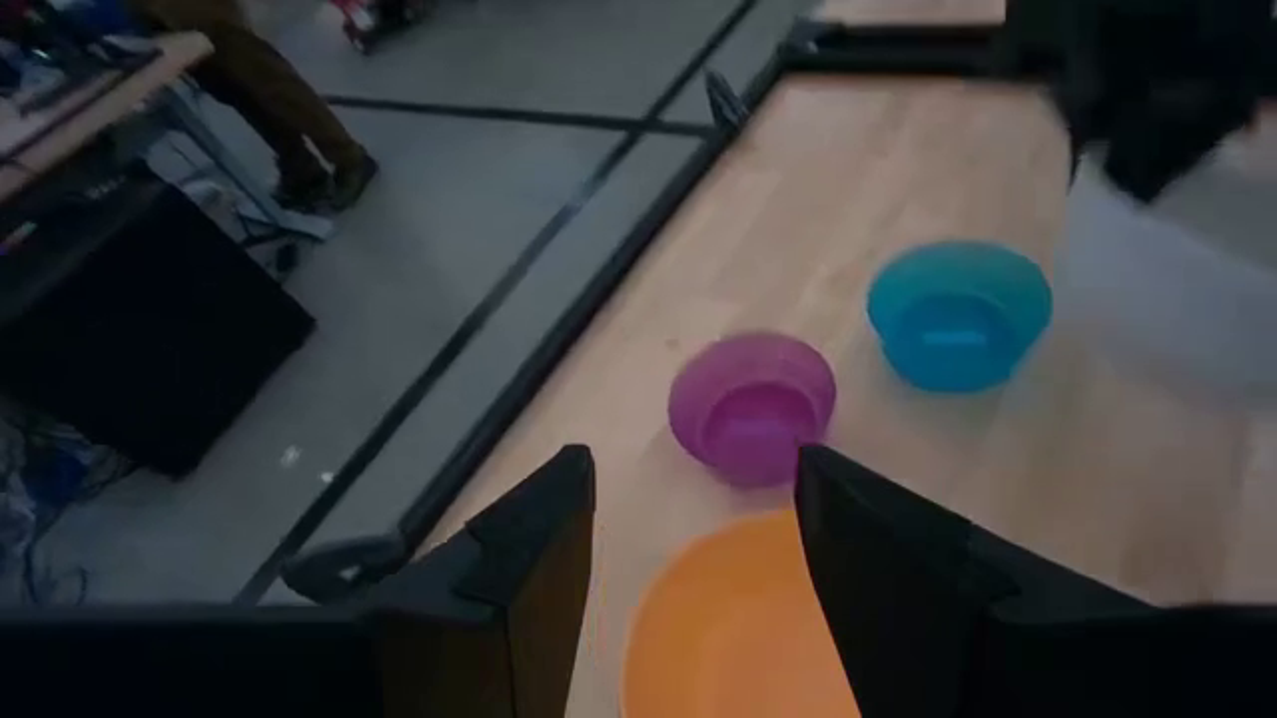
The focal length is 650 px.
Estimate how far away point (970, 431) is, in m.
0.44
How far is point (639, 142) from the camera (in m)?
2.11
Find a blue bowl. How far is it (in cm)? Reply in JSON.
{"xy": [960, 292], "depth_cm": 50.1}
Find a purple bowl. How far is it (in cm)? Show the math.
Location: (755, 391)
Opposite edges: (708, 466), (797, 341)
Span in the image = √((797 − 708)² + (466 − 341)²) = 153 px
True span ≈ 11.4 cm
Distance = focal length × true span ÷ span in the image = 650 × 11.4 ÷ 153 = 48.4 cm
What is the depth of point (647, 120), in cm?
217.0
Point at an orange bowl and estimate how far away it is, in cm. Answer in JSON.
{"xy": [733, 655], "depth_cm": 36.7}
